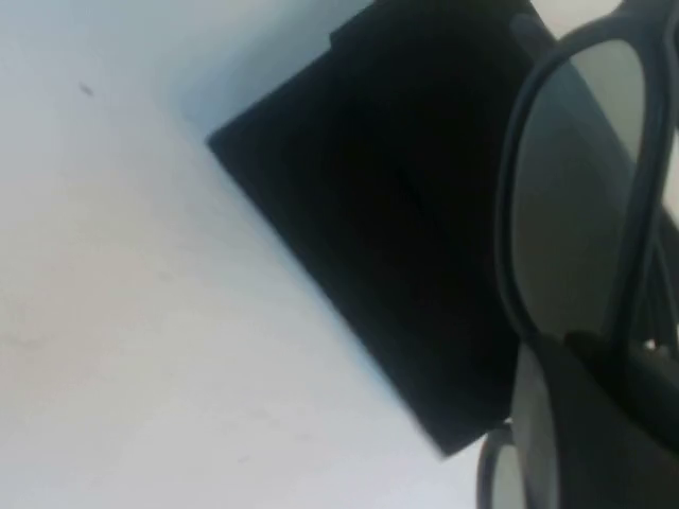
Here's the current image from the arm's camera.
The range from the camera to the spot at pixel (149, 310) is 289mm.
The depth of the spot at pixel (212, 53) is 268mm.
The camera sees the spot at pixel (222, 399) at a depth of 293mm.
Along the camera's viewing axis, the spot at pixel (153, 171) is 278mm out.
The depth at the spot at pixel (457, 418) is 264mm.
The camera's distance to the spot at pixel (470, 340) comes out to 256mm.
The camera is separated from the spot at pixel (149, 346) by 292mm.
